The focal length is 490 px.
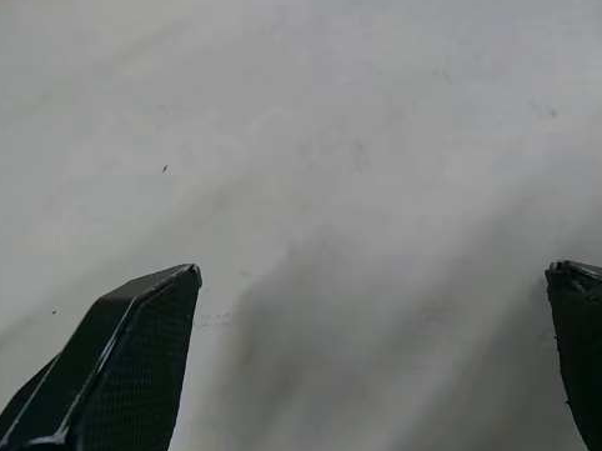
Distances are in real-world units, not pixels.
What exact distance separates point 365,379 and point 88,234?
0.100m

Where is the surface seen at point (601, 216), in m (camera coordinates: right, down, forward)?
(0.074, -0.002, 0.117)

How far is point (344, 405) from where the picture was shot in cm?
10.5

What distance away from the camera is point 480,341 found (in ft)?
0.345

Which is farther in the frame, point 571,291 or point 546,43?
point 546,43

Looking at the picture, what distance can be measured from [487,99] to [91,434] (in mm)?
139

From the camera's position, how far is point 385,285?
4.77 inches

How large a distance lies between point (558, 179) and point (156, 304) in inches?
4.15

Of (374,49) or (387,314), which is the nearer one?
(387,314)

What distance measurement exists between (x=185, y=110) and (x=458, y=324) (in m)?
0.127

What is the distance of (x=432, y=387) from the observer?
0.102 m

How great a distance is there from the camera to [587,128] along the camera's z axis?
13.5cm

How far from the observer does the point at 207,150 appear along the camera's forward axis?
169 mm

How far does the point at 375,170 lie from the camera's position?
145 mm

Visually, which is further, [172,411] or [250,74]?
[250,74]

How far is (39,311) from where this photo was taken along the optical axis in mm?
142

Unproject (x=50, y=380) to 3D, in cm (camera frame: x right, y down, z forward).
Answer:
(-3.1, 2.0, 6.3)

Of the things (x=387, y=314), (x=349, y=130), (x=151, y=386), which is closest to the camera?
(x=151, y=386)

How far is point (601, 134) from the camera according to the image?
0.435ft

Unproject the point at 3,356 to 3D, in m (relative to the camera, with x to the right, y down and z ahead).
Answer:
(-0.080, 0.035, 0.135)

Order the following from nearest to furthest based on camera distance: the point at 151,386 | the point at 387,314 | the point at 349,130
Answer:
the point at 151,386
the point at 387,314
the point at 349,130

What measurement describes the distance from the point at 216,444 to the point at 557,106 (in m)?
0.130

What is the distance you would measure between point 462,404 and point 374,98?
0.104 m
